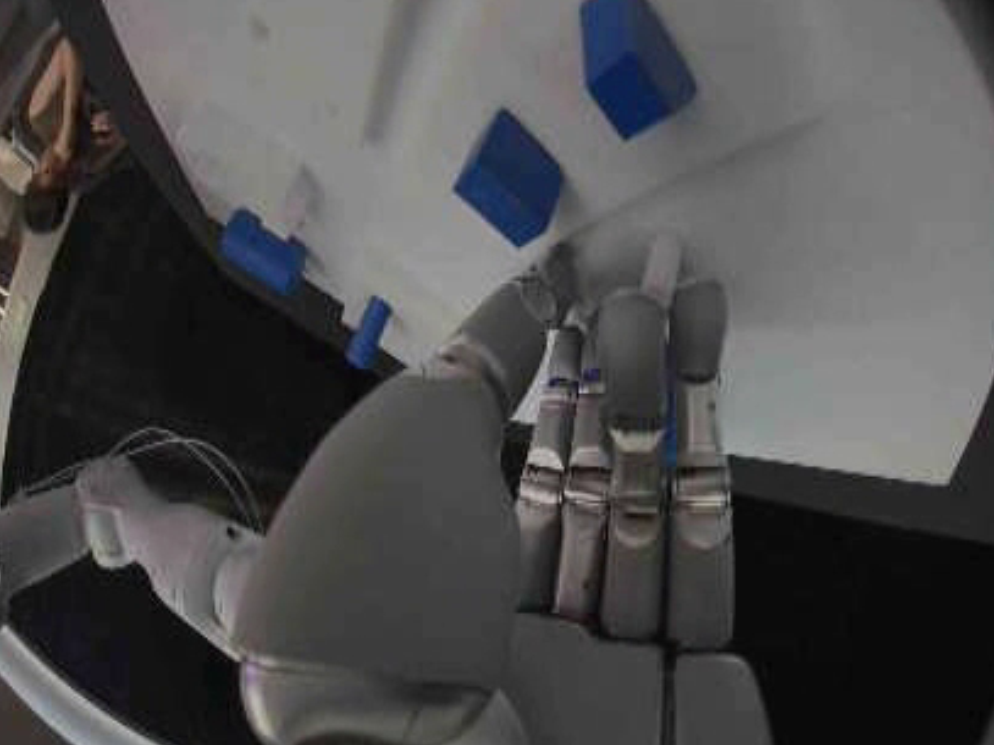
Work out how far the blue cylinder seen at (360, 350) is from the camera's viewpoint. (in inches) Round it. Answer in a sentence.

The blue cylinder seen at (360, 350) lies at roughly 8 inches from the camera.

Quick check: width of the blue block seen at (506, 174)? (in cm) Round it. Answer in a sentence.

The span of the blue block seen at (506, 174) from edge to edge is 2 centimeters.

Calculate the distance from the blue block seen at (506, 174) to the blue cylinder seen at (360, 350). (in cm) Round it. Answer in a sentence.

The vector from the blue block seen at (506, 174) to the blue cylinder seen at (360, 350) has a length of 15 centimeters.

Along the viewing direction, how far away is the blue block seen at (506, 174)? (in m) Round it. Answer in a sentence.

Along the camera's viewing axis, the blue block seen at (506, 174) is 0.06 meters out.

